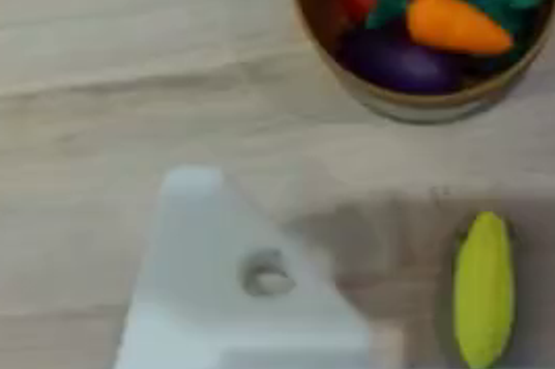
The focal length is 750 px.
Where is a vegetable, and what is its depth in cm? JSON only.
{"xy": [384, 59], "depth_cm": 42.6}
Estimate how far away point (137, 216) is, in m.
0.47
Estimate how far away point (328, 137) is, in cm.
48.2
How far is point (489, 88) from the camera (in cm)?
38.3
